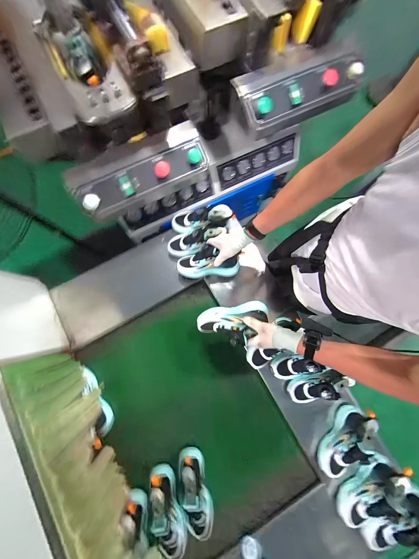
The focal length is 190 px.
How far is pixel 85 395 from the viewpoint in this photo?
59.7cm

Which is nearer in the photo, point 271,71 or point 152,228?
point 271,71

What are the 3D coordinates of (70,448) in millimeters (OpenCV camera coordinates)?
(-367, 445, 500)

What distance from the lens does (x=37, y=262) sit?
121.5cm

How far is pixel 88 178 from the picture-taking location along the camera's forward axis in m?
0.57

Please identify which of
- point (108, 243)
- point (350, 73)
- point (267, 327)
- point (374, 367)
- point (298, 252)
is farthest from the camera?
point (108, 243)

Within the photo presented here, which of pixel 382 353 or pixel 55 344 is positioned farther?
pixel 55 344

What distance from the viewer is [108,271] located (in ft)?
2.42

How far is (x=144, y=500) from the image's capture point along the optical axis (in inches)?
22.94

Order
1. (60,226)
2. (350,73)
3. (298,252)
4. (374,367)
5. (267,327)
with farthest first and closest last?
1. (60,226)
2. (350,73)
3. (298,252)
4. (267,327)
5. (374,367)

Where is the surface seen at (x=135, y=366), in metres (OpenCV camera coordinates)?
(-0.286, 0.333, 0.731)

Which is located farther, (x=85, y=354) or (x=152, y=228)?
(x=152, y=228)

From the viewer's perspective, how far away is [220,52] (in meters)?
0.65

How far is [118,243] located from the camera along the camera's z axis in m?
1.31

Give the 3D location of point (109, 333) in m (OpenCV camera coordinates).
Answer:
(-0.376, 0.204, 0.712)

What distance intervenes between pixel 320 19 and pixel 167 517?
5.000ft

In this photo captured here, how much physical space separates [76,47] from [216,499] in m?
1.44

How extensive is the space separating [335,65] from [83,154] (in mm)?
840

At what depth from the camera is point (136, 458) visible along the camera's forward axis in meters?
0.64

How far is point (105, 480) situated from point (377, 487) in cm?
77.9

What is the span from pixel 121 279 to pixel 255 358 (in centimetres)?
57.8

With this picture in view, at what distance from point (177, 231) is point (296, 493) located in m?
0.99

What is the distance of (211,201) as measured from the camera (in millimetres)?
923
